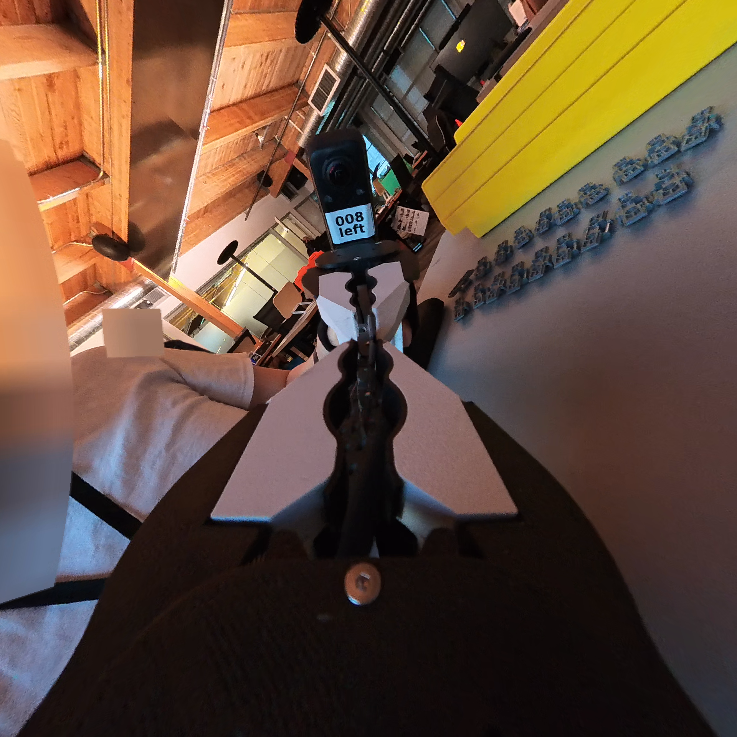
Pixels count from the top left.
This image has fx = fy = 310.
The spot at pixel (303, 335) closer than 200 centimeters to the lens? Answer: No.
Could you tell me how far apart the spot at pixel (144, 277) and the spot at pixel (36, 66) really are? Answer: 283.1 centimeters.
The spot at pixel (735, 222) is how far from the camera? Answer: 14.5 centimeters.
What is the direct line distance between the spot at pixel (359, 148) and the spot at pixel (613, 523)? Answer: 25.8 centimeters.
